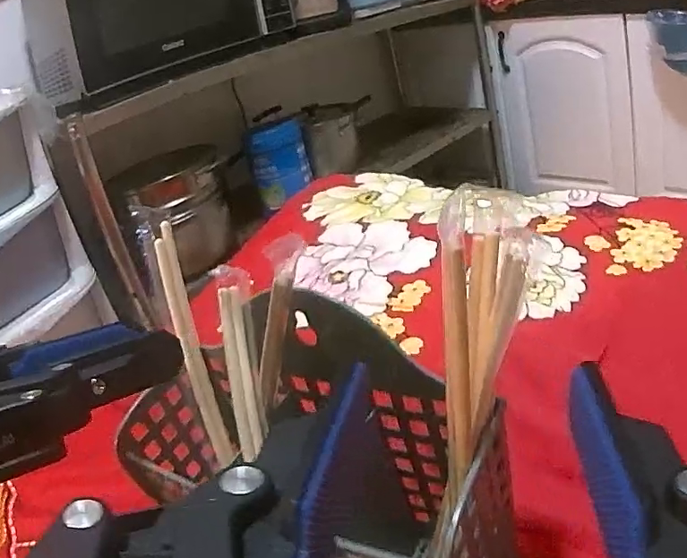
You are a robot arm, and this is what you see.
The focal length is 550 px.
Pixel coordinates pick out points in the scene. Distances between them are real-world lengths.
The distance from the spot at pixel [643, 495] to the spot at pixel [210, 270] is 0.988 meters.
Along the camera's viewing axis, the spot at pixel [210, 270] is 1.011 meters out.
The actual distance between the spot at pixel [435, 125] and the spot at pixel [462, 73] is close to 0.216 meters.
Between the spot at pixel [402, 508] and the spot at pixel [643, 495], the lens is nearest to the spot at pixel [643, 495].
